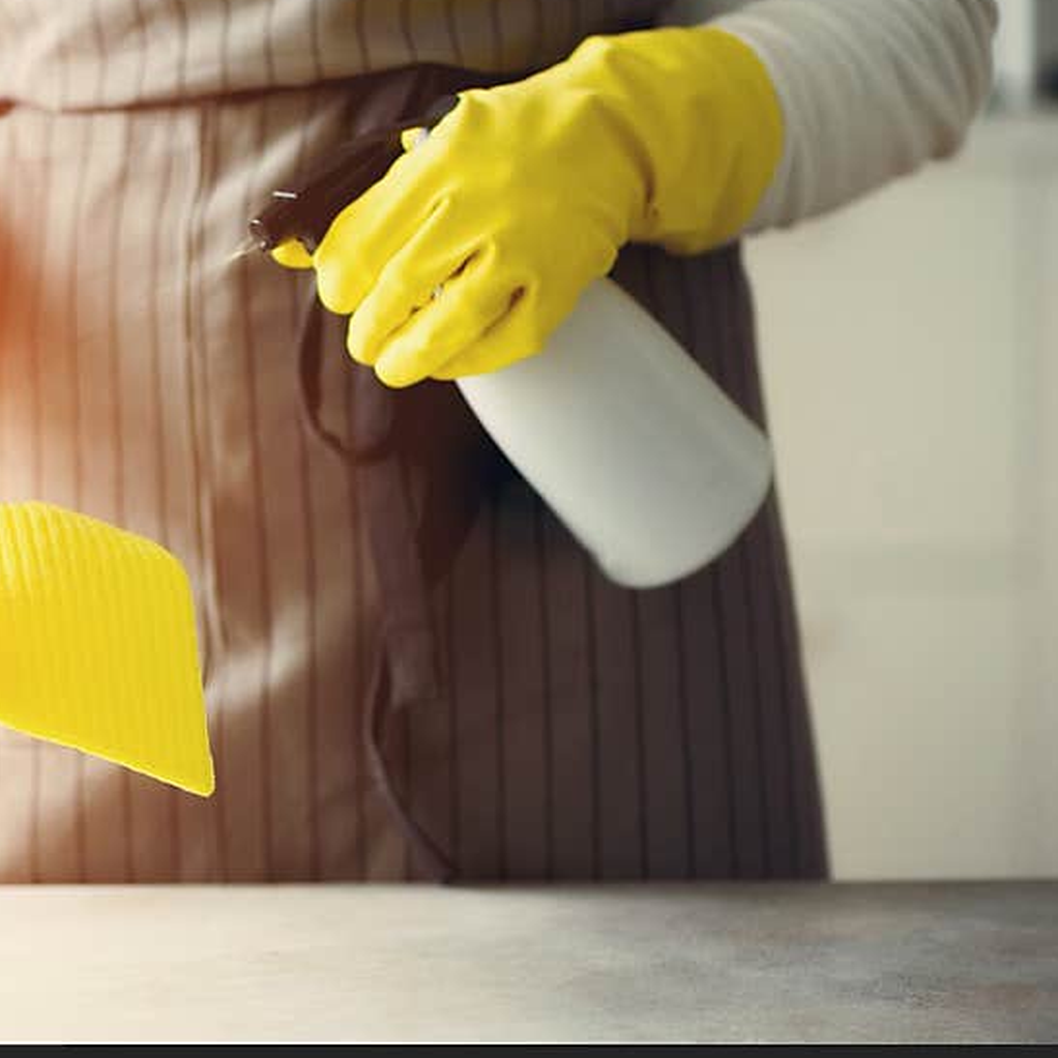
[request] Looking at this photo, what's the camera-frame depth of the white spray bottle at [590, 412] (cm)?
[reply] 100.3 cm.
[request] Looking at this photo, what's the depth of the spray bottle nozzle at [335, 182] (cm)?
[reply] 98.2 cm.
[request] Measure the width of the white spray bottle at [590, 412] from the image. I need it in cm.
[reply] 8.4 cm.
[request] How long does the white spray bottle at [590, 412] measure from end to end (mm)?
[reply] 227 mm.
